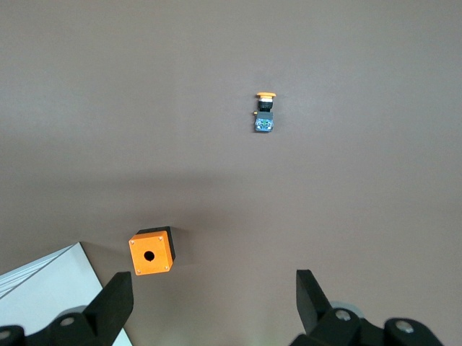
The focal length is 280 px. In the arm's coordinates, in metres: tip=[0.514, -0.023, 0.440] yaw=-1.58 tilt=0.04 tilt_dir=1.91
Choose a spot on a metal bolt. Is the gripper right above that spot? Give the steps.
Metal bolt: at (403, 326)
Where the gripper would land: (233, 175)
Gap right in the picture ~ 0.072 m
Gap up in the picture ~ 0.016 m, ignoring height (the point only appears below the landing spot because of the viewpoint)
Picture right, in the arm's axes = (cos(yaw), sin(yaw)) = (cos(-1.58), sin(-1.58)) = (-0.009, -1.000)
Picture up, in the arm's axes = (-sin(yaw), cos(yaw)) = (1.000, -0.009)
Move = gap right * picture right + gap up * picture up = 0.072 * (-0.009, -1.000) + 0.016 * (1.000, -0.009) = (0.015, -0.072) m
Target = tip + move = (0.514, -0.023) + (0.015, -0.072) = (0.529, -0.095) m
Distance to move = sqrt(0.015**2 + (-0.072)**2) = 0.074 m
Lined up (within 0.02 m)? 0.074 >= 0.02, so no
